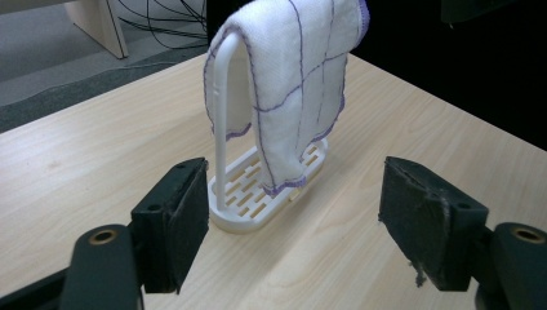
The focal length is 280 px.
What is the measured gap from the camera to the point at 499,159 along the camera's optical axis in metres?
0.398

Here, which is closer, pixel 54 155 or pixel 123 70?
pixel 54 155

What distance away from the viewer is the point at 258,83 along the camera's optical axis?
16.1 cm

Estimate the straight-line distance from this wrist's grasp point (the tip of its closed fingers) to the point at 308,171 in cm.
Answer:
21.0

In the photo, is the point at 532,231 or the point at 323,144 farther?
the point at 323,144

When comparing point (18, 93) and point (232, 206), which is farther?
point (18, 93)

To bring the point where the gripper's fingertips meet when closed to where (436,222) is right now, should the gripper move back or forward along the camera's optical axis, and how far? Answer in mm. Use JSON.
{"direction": "back", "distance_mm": 43}

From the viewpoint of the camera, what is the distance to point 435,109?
46.0cm

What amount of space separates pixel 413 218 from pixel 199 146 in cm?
29.7

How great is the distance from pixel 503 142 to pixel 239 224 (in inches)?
16.69

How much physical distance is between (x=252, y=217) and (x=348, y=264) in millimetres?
104

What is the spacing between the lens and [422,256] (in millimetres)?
77

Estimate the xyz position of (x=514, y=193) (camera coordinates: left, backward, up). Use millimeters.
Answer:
(-311, -359, -49)

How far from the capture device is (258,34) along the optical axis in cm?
14.5

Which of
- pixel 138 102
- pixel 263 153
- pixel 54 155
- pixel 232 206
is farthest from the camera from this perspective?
pixel 138 102

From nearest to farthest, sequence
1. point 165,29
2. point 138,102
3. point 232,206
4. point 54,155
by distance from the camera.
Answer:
1. point 232,206
2. point 54,155
3. point 138,102
4. point 165,29

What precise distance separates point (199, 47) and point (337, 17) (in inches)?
64.23

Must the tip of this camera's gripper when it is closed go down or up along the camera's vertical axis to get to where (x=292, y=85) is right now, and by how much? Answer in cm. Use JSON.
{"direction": "up", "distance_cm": 5.2}

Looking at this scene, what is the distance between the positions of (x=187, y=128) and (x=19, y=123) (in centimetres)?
118.1

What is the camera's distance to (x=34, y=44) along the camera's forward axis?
1477 millimetres

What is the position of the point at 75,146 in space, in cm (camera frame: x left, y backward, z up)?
(22.8, -32.0, 1.0)

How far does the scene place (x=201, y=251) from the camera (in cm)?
26.1

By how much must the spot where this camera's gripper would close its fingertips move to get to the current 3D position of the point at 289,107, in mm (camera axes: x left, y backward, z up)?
(-1, -69, 38)

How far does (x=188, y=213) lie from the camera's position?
7.9 cm

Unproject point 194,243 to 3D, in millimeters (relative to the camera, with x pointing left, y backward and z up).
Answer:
(24, -84, -26)

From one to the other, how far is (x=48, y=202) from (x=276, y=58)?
0.884 feet

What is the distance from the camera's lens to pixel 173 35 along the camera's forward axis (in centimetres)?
171.3
